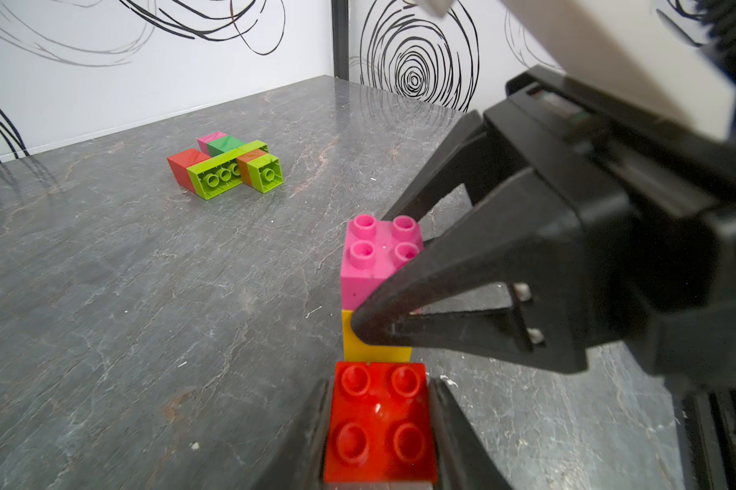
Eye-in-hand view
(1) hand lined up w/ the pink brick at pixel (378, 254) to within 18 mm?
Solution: No
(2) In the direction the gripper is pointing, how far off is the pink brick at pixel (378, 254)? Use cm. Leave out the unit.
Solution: 2.9
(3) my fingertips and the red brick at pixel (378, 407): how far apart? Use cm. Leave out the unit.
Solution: 0.9
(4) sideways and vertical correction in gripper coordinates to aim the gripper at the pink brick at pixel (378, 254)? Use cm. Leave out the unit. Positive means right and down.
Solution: -0.1, -3.9
